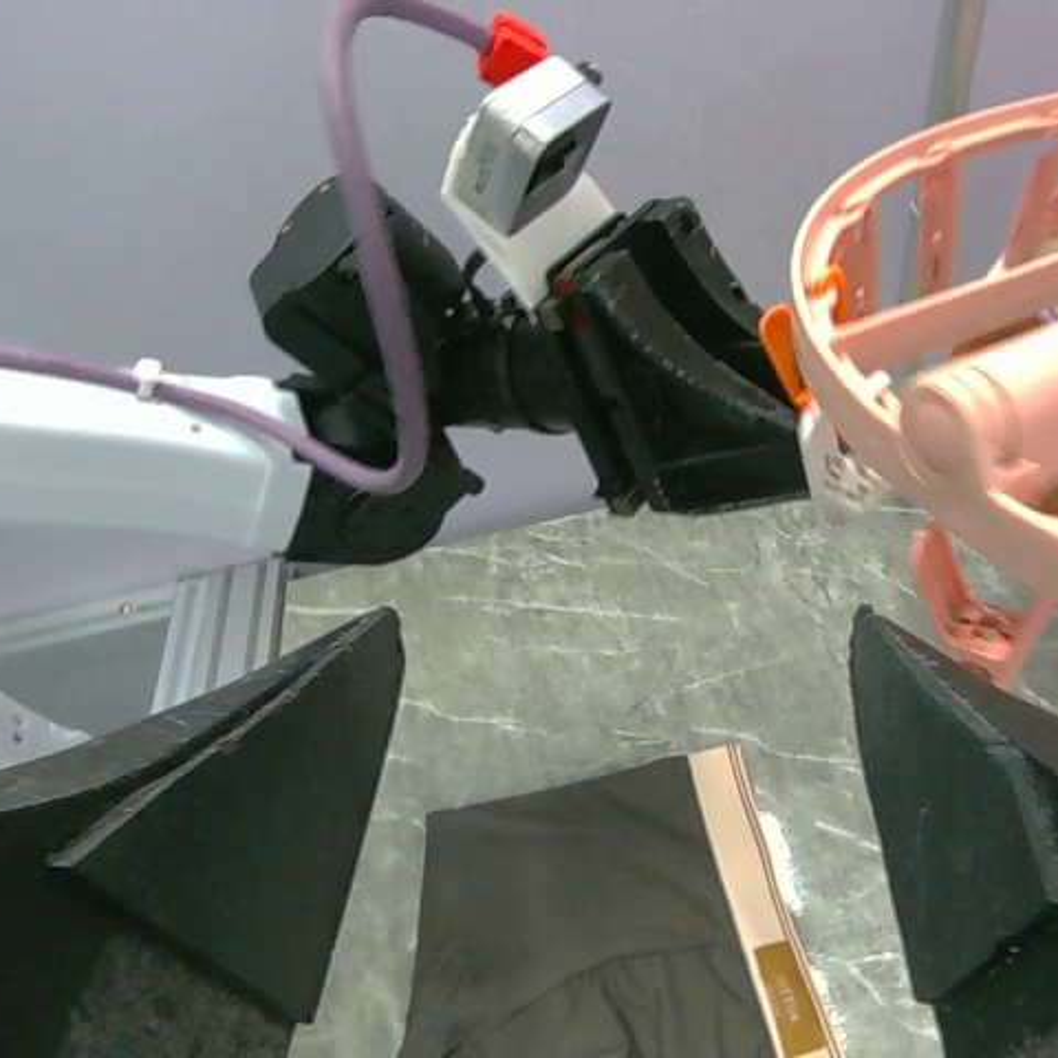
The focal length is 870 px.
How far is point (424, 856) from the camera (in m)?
0.565
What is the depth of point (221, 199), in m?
0.522
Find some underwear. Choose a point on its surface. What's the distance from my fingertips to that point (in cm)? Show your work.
Where the fingertips would meet: pixel (620, 632), depth ≈ 14.9 cm
Underwear: pixel (602, 915), depth ≈ 52.6 cm
Forward = object depth - fingertip depth = 52.6 - 14.9 = 37.7 cm
Right of the fingertips ≈ -2.5 cm
Down from the fingertips ≈ 22.0 cm
Total distance = √(forward² + right² + down²) = √(37.7² + (-2.5)² + 22.0²) = 43.7 cm
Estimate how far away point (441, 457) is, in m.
0.363
